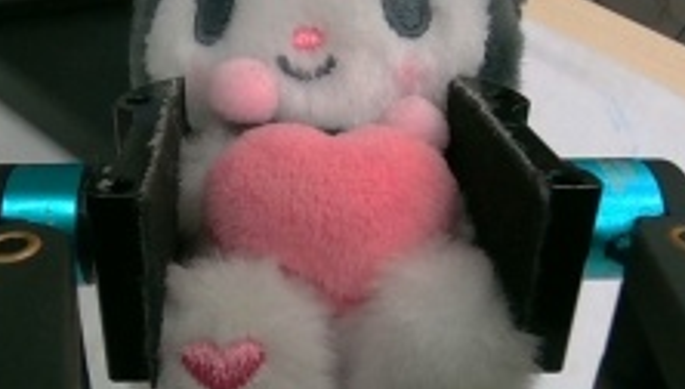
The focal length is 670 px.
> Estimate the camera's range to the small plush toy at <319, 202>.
Maybe 0.090m.
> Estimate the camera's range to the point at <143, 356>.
Maybe 0.082m.
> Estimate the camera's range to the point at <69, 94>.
Maybe 0.255m.
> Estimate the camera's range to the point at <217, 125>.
Maybe 0.115m.
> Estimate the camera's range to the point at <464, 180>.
Maybe 0.105m.
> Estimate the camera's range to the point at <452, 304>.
Maybe 0.087m.
